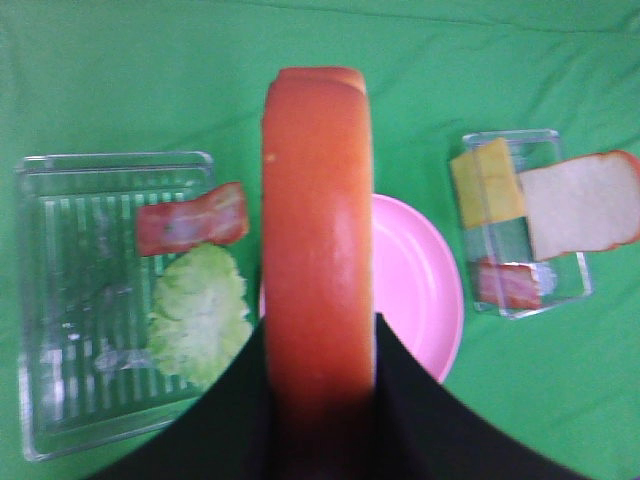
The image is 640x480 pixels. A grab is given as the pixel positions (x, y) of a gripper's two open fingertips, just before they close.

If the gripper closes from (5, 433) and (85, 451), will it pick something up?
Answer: Yes

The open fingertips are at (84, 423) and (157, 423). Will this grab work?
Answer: No

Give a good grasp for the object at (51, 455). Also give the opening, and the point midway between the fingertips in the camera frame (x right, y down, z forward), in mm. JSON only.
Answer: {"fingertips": [[36, 469], [53, 423]], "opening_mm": 30, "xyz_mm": [-184, 154, 336]}

